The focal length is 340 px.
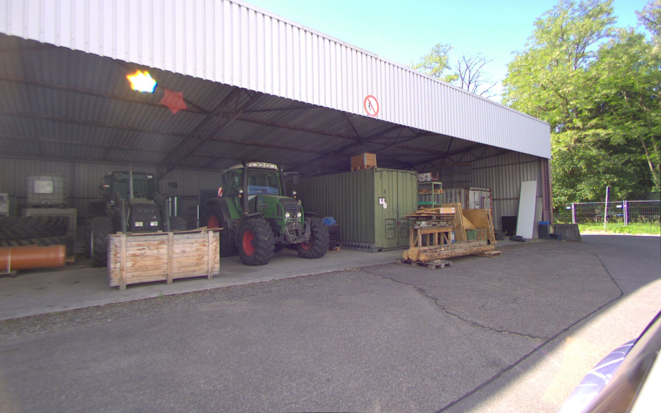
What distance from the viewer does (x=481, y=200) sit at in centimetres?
1831

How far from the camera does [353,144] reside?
1749 centimetres

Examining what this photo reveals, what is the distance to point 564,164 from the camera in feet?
84.5

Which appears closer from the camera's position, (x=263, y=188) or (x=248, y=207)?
(x=248, y=207)

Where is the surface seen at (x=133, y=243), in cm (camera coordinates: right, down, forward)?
(-362, 74, 641)

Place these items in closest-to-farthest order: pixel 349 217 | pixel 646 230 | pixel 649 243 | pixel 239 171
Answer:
pixel 239 171
pixel 349 217
pixel 649 243
pixel 646 230

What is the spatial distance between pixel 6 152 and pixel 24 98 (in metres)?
6.99

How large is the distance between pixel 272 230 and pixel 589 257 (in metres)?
9.21

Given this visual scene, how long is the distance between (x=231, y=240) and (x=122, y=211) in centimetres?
300

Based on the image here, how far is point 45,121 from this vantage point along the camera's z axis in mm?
12344

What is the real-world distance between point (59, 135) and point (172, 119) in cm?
496

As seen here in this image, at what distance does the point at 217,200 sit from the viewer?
1062 centimetres

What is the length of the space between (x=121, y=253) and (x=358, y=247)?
313 inches

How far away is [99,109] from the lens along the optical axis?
11716 mm

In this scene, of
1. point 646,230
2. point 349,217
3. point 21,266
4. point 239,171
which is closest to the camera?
point 21,266

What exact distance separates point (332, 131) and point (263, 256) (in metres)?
8.61

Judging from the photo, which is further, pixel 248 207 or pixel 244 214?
pixel 248 207

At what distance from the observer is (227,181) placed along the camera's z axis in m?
11.2

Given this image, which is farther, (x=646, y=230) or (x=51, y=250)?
(x=646, y=230)

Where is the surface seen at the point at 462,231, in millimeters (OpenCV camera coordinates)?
(5296, 1083, 13247)

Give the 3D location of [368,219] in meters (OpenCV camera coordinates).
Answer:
(1.53, 0.57, 12.17)

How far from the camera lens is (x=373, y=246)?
11840mm

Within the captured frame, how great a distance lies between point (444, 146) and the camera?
20.4 metres
